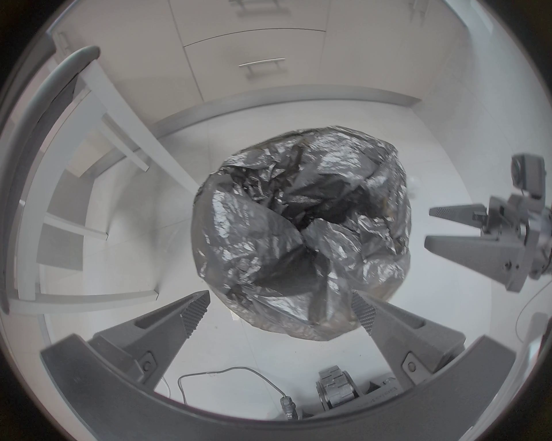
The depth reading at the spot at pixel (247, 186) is 0.176 metres.
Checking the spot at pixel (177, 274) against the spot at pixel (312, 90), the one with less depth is the spot at pixel (177, 274).
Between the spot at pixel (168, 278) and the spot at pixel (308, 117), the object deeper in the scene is the spot at pixel (308, 117).
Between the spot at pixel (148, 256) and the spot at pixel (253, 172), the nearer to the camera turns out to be the spot at pixel (253, 172).
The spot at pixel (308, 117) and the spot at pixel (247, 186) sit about 0.570 metres from each other.
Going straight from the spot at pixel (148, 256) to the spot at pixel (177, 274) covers 0.132 metres.
